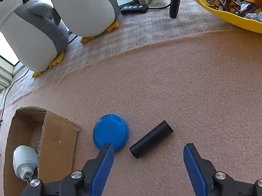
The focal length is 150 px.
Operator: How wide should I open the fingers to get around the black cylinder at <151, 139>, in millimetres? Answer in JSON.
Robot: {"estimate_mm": 16}
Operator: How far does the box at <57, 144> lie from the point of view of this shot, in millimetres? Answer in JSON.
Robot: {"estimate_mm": 169}
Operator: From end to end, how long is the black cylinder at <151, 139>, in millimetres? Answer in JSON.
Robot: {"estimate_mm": 51}
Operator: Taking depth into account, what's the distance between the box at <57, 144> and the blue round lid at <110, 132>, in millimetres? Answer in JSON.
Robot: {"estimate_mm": 78}
